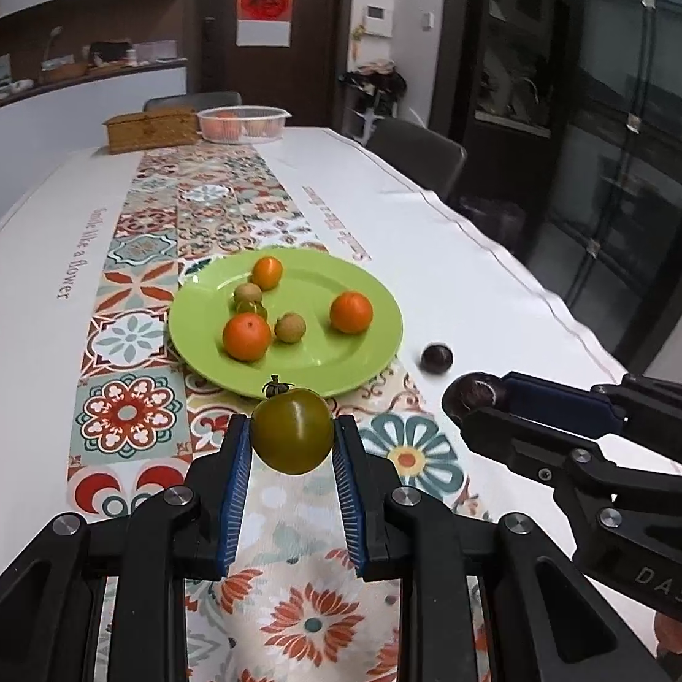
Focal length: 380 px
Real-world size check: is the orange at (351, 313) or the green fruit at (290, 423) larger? The orange.
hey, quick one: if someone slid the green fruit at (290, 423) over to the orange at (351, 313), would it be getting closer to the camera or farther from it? Farther.
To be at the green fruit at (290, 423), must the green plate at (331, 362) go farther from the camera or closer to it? Closer.
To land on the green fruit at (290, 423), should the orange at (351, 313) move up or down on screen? Down.
